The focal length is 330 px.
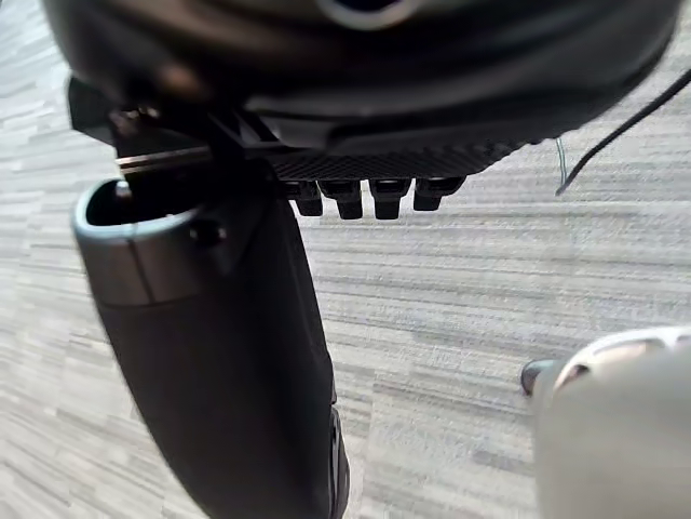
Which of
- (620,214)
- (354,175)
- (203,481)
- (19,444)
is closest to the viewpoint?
(203,481)

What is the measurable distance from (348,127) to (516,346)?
587 millimetres

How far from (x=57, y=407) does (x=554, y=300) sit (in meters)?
1.328

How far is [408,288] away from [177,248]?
594 mm

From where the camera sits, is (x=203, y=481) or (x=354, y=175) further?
(x=354, y=175)

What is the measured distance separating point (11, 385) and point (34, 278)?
0.364m

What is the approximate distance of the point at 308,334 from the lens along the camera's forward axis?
65 millimetres

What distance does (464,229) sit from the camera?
59.9 centimetres

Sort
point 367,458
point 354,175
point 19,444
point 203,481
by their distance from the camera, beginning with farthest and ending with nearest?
point 19,444, point 367,458, point 354,175, point 203,481

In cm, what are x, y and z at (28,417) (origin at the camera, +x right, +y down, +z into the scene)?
(-102.3, 48.2, 99.7)

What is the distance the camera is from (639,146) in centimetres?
51.5

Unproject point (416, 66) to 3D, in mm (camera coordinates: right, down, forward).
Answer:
(8, -26, 43)

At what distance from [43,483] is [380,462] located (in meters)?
1.072

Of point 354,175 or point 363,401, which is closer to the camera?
point 354,175

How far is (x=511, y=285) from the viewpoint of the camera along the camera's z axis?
0.559m

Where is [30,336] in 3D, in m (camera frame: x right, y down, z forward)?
(-1.052, 0.235, 1.043)

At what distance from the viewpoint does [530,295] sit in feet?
1.794

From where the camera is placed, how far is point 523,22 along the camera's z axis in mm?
41

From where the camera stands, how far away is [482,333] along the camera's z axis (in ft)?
1.857

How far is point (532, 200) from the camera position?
0.564 m

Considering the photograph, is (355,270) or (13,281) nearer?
(355,270)

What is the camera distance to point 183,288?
47mm

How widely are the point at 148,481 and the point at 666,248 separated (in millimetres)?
1170
